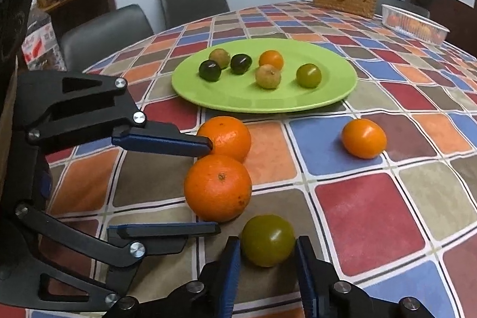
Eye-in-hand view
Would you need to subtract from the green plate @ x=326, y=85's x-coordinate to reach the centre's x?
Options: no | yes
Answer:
yes
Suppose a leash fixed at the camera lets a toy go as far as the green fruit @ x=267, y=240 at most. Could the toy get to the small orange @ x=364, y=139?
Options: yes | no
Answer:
no
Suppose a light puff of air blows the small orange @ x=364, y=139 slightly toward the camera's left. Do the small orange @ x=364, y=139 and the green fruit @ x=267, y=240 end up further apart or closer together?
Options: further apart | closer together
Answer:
closer together
